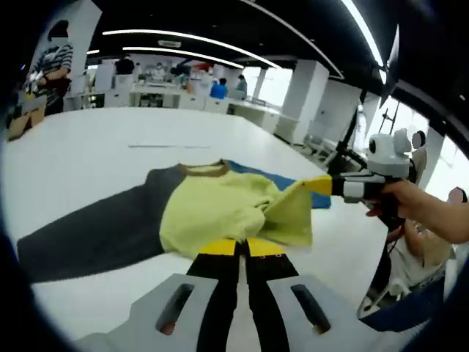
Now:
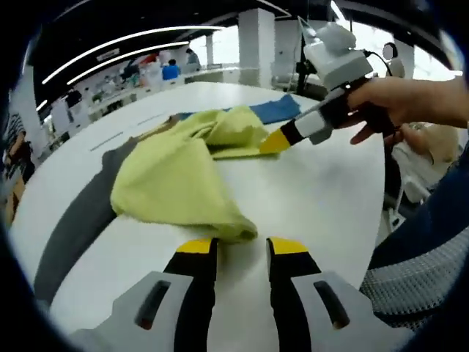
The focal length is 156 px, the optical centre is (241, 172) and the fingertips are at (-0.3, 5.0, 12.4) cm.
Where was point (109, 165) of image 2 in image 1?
[155, 185]
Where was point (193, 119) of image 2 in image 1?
[245, 179]
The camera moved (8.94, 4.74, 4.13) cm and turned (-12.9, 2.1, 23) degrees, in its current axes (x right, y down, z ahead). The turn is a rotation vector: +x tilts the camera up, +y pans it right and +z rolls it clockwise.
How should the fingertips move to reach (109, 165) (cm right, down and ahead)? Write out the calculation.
Match in image 1: (155, 185)
Lens distortion: too large to triangulate
Depth by eye ≈ 20.6 cm
Right of the camera ≈ -23.7 cm
Down from the camera ≈ -1.3 cm
From the fingertips = (right, down, depth) - fingertips = (-23.7, -1.3, 20.6) - (-0.3, 5.0, 12.4) = (-23.4, -6.3, 8.2) cm
Between the fingers? no
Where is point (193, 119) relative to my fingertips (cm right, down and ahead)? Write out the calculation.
Match in image 1: (245, 179)
Lens distortion: too large to triangulate
Depth by eye ≈ 31.1 cm
Right of the camera ≈ -10.3 cm
Down from the camera ≈ -11.3 cm
From the fingertips = (right, down, depth) - fingertips = (-10.3, -11.3, 31.1) - (-0.3, 5.0, 12.4) = (-10.0, -16.3, 18.7) cm
Between the fingers? no
